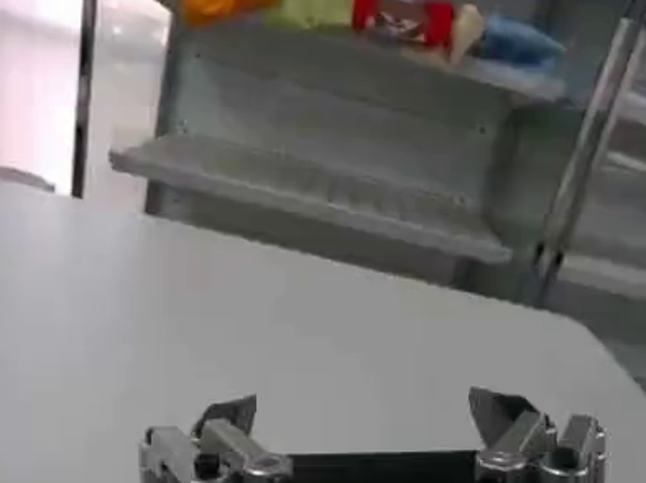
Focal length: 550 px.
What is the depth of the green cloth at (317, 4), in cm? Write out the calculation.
Actual size ≈ 14.6 cm
Endpoints: (276, 4), (352, 4)
Size in pixels = 352 - 276 = 76 px
Distance = focal length × actual size / size in pixels = 550 × 14.6 / 76 = 105.7 cm
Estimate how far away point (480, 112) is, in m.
1.456
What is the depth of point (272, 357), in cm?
41.7
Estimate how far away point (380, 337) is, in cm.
50.0
